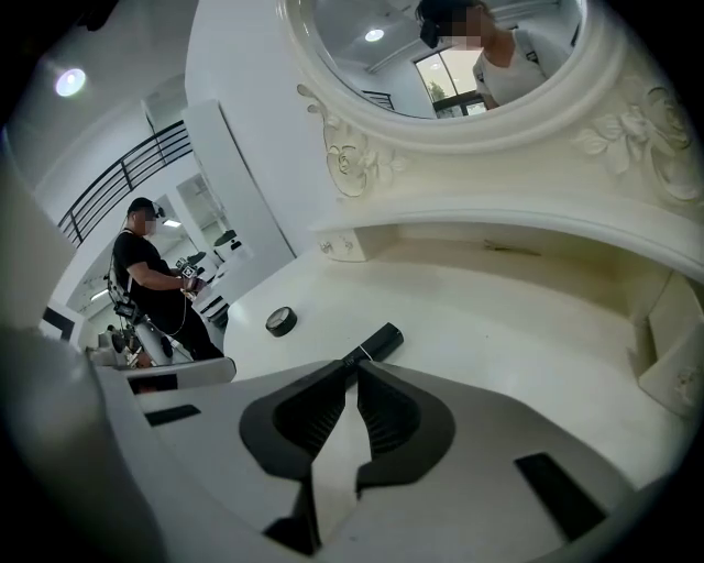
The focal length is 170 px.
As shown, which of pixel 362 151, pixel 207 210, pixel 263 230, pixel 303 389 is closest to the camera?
pixel 303 389

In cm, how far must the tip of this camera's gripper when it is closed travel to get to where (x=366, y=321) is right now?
9.0

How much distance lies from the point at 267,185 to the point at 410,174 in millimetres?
881

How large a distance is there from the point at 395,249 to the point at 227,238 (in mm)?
2644

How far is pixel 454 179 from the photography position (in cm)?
19.9

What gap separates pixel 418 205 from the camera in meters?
0.200

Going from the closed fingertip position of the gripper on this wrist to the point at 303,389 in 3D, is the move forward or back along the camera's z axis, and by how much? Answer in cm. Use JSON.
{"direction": "back", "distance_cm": 4.0}

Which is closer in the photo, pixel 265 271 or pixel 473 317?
pixel 473 317

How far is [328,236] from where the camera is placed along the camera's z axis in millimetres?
335

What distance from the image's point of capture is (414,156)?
22.0 cm

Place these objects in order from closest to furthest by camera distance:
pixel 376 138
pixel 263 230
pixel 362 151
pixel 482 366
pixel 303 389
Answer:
pixel 303 389
pixel 482 366
pixel 376 138
pixel 362 151
pixel 263 230

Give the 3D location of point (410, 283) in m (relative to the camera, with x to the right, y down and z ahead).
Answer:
(0.084, 0.005, 0.218)

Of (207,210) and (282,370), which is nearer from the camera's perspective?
(282,370)

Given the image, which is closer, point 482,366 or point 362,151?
point 482,366

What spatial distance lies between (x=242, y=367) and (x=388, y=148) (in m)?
0.424

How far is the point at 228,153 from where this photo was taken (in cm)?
76.6

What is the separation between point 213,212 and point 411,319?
432.0 centimetres

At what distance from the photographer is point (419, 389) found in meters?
0.066

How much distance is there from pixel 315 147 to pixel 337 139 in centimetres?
10.9

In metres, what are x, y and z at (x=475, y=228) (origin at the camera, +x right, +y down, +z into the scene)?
(0.195, -0.079, 0.214)

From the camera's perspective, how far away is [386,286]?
232 mm

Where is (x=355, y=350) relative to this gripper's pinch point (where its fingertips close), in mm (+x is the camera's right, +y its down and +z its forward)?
(13, 10, 35)

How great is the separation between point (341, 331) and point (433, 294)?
0.394 feet

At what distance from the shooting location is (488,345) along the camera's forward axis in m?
0.111

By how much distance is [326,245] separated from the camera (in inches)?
13.87

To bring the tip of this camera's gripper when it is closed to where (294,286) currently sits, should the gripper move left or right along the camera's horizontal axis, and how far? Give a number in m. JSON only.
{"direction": "left", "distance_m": 0.114}

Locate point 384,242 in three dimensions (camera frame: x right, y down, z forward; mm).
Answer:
(71, -75, 327)
